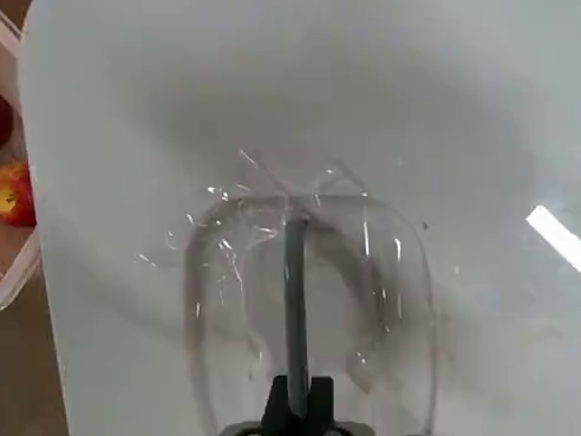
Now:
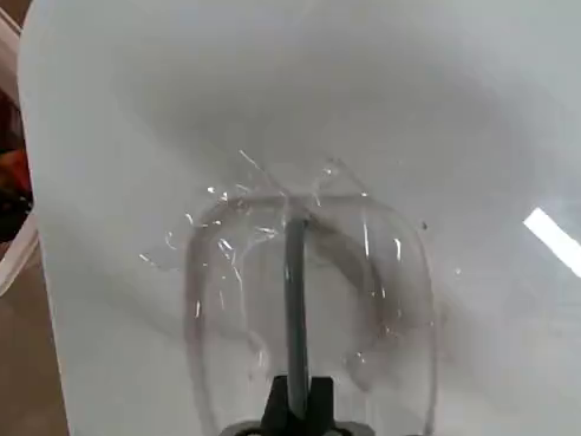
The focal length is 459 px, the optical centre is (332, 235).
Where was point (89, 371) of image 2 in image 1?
[104, 398]
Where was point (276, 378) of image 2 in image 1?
on the gripper
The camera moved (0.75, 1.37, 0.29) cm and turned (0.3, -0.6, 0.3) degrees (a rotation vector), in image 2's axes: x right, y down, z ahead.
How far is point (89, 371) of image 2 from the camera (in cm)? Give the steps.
Match in image 1: (104, 398)
Lens distortion: small
Without the rotation = (104, 398) rotated by (-0.3, 0.6, -0.3) degrees = (110, 401)
Shift in y = 401 - 371 = 30 px
Pixels from centre = 401 - 235 = 166 px
Depth = (focal length × move down - pixels from centre × move ahead) / shift = (459 × 1.37 - 166 × 0.29) / 30 = (628.83 - 48.14) / 30 = 580.69 / 30 = 19.4 cm
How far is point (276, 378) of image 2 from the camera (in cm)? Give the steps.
Match in image 1: it moves with the camera, so can't triangulate
Depth ≈ 15.0 cm
